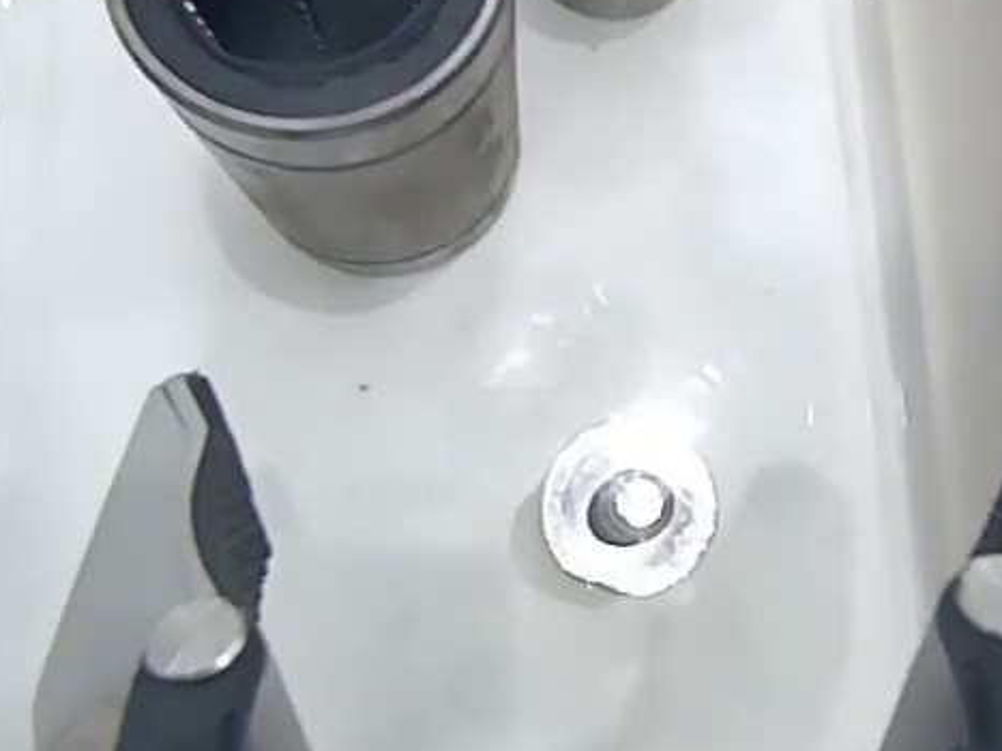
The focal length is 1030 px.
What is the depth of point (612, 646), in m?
0.18
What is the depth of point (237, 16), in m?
0.15
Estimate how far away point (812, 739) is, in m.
0.18
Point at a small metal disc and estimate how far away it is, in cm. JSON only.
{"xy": [625, 496], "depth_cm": 18.7}
